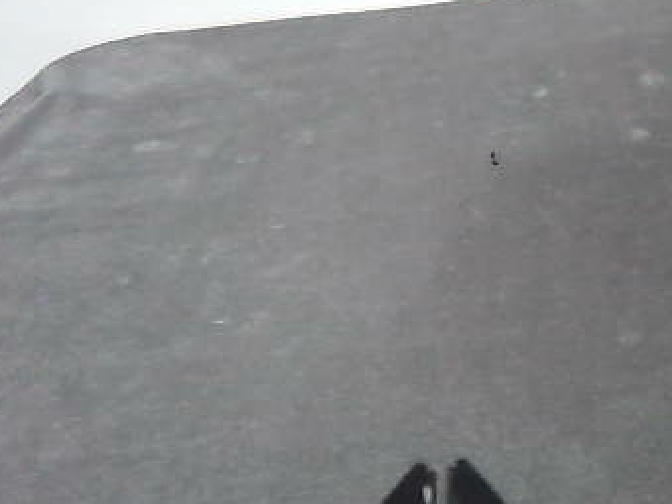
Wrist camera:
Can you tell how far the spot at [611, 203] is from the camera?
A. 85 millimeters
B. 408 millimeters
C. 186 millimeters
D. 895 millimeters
B. 408 millimeters
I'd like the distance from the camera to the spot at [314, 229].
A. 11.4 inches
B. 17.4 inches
B. 17.4 inches
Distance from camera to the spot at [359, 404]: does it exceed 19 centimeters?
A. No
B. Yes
B. Yes
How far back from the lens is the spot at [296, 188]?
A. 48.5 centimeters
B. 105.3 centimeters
A. 48.5 centimeters
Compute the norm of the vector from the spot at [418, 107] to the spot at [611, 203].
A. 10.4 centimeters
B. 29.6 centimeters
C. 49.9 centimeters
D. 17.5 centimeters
D. 17.5 centimeters
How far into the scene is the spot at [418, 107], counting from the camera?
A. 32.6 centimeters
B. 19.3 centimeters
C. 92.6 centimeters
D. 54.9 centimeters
D. 54.9 centimeters
